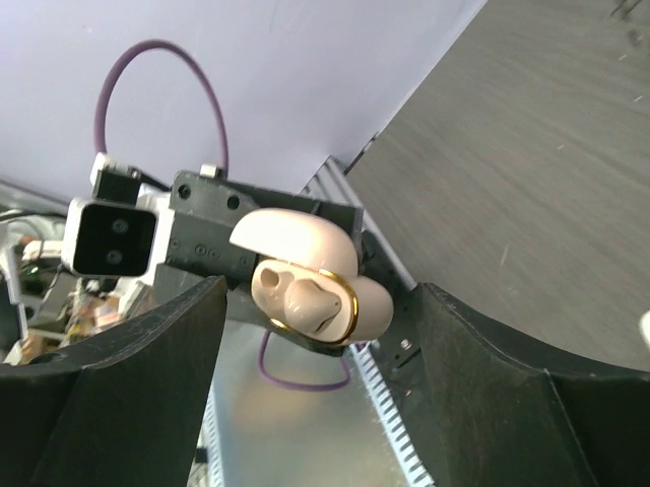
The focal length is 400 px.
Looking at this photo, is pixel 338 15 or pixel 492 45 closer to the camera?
pixel 492 45

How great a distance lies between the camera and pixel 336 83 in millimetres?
649

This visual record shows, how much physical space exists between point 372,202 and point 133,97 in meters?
0.38

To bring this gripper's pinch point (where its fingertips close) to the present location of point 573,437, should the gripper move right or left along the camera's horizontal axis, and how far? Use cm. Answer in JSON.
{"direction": "right", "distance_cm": 3.9}

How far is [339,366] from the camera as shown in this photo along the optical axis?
21.09 inches

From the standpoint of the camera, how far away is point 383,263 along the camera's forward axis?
1.739ft

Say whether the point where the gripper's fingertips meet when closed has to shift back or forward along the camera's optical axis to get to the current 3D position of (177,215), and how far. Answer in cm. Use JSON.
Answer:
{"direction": "forward", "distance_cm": 6.7}

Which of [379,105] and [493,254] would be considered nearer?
[493,254]

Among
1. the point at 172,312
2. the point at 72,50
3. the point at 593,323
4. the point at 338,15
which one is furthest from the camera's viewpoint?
the point at 338,15

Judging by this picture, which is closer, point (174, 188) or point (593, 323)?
point (174, 188)

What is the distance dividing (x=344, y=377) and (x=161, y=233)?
1.201 ft

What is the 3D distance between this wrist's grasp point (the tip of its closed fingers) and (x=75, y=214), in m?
0.15

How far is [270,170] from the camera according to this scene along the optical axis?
28.25 inches

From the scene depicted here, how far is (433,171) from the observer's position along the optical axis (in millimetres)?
529

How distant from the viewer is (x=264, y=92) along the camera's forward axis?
62.3cm

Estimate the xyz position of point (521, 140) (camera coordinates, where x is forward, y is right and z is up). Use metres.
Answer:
(0.443, 0.219, 0.115)

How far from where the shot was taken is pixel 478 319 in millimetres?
103

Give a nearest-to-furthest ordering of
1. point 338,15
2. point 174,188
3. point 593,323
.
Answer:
point 174,188 < point 593,323 < point 338,15

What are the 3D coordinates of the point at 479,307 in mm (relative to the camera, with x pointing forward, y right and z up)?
(415, 160, -68)

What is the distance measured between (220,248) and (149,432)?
0.449ft

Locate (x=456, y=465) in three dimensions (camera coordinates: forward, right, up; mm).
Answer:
(101, 33, -57)

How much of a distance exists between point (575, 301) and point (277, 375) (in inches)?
17.34

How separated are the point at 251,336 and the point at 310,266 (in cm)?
64.9

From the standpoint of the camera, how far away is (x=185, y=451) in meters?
0.11

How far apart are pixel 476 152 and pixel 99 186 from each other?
41.6 cm

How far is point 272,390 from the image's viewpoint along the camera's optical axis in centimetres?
62.8

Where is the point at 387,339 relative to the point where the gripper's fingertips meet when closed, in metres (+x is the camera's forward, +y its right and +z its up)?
(0.332, 0.077, -0.099)
